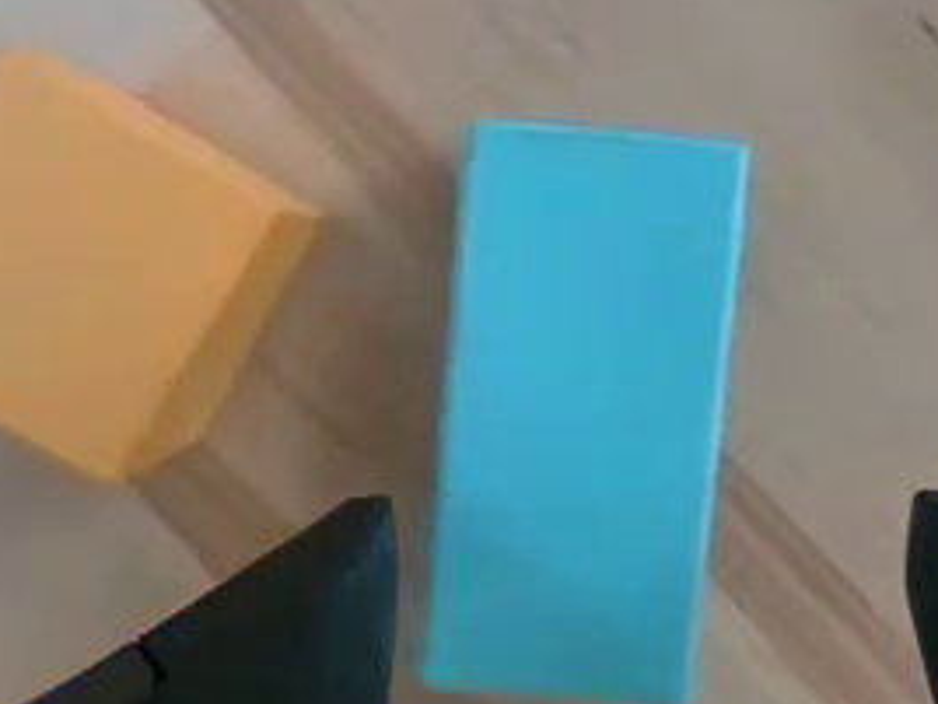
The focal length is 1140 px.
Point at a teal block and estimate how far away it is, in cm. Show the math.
Location: (600, 208)
Opposite edges: (557, 695), (610, 130)
Apparent size = √((610 − 557)² + (695 − 130)²) = 567 px
True size ≈ 5.8 cm
Depth = focal length × true size / apparent size = 1140 × 5.8 / 567 = 11.7 cm
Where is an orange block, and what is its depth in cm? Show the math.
Location: (96, 253)
Opposite edges: (0, 421), (167, 121)
Apparent size = √((167 − 0)² + (421 − 121)²) = 343 px
True size ≈ 3.0 cm
Depth = focal length × true size / apparent size = 1140 × 3.0 / 343 = 10.0 cm
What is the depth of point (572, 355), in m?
0.116
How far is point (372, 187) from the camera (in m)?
0.128
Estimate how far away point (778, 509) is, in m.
0.133
